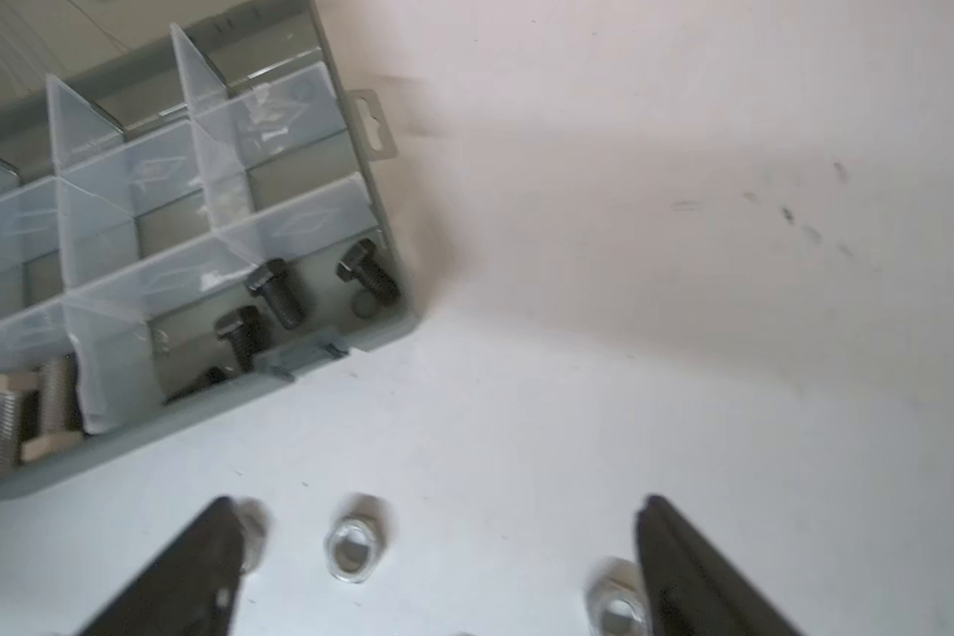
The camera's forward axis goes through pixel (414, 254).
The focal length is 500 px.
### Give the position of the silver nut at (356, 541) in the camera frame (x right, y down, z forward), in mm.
[-37, 133, 239]

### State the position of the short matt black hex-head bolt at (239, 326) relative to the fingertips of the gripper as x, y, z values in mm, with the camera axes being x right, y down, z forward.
[-103, -11, 165]

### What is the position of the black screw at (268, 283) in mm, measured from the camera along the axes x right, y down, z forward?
[-89, 19, 267]

